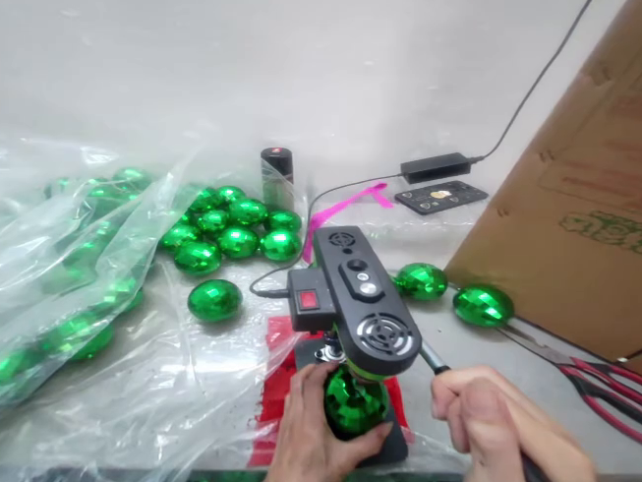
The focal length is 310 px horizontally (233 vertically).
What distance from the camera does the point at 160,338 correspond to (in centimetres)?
43.8

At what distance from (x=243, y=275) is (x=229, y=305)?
0.10 m

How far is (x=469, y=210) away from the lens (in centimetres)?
53.4

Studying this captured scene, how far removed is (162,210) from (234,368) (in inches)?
10.94

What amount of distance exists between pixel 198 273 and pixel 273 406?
268 millimetres

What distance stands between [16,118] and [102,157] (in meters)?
0.18

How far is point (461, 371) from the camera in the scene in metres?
0.19

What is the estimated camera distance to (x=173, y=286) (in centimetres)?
51.4

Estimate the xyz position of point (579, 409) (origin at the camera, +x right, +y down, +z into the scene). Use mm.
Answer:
(302, 258, 407)

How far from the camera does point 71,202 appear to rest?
0.42m

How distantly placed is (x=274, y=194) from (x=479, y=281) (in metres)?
0.41

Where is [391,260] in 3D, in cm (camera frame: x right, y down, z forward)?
(12.9, 4.5, 58.6)

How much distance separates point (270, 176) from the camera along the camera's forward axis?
551mm

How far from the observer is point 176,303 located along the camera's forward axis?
48.5 cm

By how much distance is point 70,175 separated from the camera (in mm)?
528

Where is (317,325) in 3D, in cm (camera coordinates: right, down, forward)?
(-0.3, 8.3, 24.4)

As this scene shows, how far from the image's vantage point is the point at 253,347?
1.409 feet

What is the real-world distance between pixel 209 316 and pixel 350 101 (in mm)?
574
